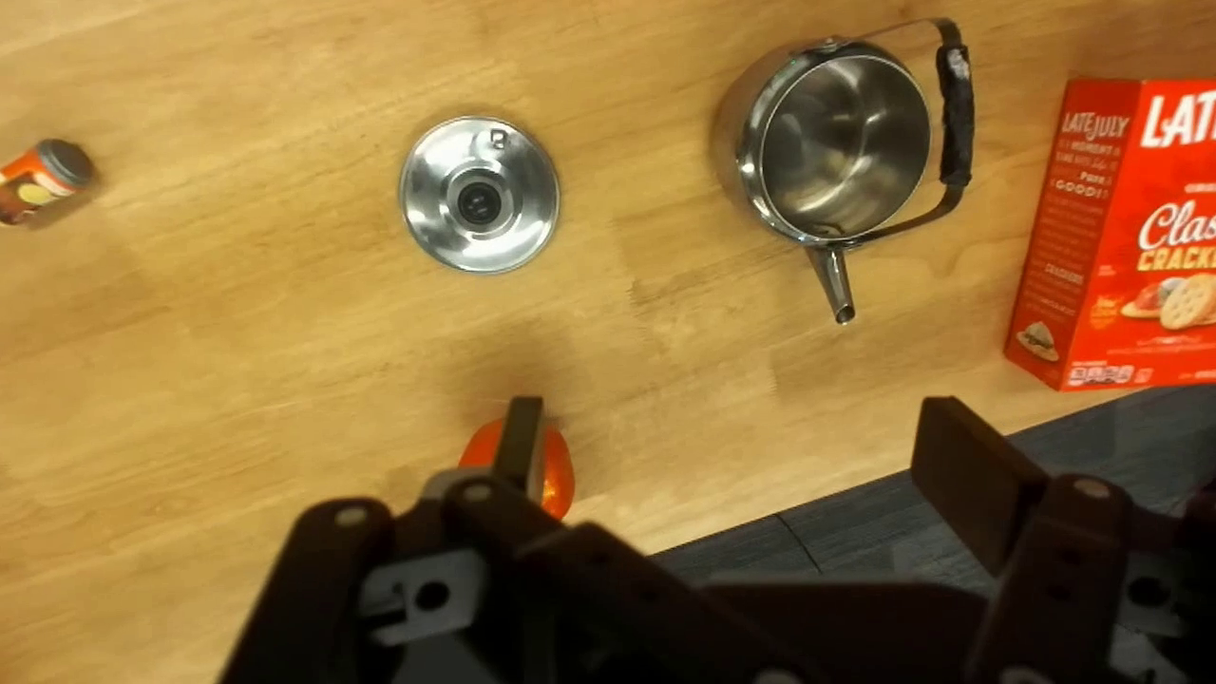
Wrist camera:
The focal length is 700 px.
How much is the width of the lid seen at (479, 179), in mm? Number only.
94
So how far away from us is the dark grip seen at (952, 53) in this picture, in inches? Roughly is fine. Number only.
14
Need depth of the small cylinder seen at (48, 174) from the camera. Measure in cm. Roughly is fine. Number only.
37
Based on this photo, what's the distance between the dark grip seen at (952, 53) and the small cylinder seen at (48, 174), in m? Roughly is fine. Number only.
0.49
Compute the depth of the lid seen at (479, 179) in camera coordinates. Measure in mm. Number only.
409
